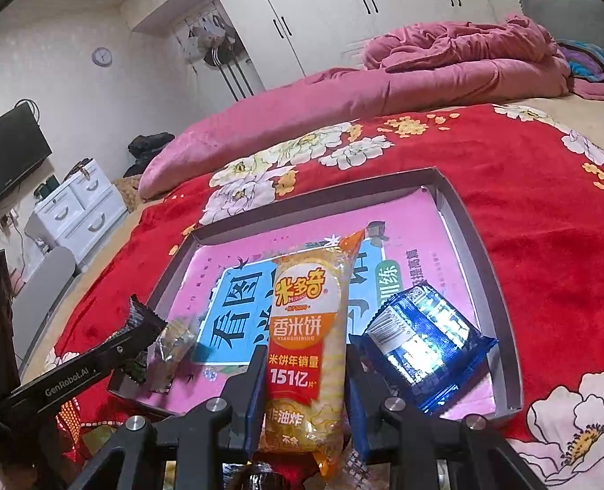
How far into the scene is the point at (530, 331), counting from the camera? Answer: 11.7 centimetres
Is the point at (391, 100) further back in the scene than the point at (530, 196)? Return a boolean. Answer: true
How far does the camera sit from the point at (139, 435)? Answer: 5.2 centimetres
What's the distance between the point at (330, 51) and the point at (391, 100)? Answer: 209.1 centimetres
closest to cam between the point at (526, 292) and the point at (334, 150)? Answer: the point at (526, 292)
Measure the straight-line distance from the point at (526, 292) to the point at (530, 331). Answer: 3.1 centimetres
